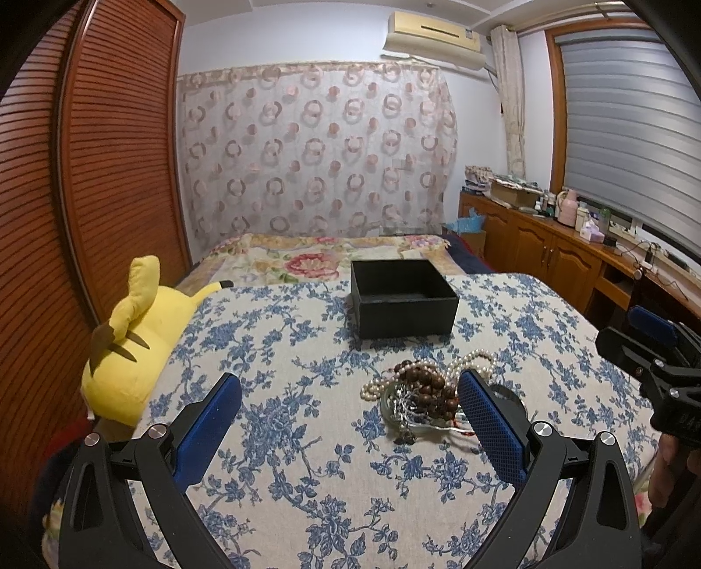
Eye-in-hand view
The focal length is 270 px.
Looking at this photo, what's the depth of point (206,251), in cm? 211.4
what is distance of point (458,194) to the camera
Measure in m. 2.193
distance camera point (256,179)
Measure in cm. 190.4
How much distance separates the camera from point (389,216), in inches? 87.1
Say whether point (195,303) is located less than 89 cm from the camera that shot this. yes
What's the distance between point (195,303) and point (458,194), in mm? 2307
